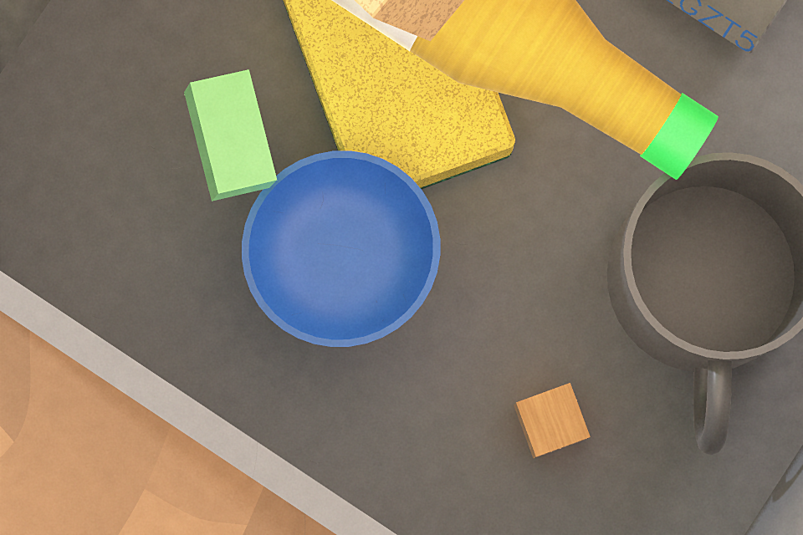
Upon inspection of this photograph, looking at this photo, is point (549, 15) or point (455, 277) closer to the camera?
point (549, 15)

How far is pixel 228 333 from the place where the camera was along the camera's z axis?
1152mm

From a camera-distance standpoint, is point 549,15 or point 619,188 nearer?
point 549,15

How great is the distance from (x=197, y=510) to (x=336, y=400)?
0.249 feet

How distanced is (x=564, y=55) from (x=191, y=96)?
0.520ft

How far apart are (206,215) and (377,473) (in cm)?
13.4

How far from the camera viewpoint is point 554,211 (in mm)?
1158

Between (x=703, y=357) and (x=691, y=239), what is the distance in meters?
0.095

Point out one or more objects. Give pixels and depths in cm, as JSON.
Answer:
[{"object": "bowl", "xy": [340, 248], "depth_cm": 112.0}]

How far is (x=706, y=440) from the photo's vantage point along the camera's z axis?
1.086 meters

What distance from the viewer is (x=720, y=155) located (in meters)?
1.074

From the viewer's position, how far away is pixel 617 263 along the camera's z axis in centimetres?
109.9

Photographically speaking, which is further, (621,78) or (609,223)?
(609,223)

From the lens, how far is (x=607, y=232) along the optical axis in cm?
115.7

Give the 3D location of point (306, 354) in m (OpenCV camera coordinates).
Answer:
(-0.041, 0.038, 1.151)

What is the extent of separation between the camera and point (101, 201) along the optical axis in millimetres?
1158

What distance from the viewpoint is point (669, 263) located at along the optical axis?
3.778 ft

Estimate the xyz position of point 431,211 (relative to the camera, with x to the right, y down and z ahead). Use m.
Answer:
(0.012, -0.023, 1.103)
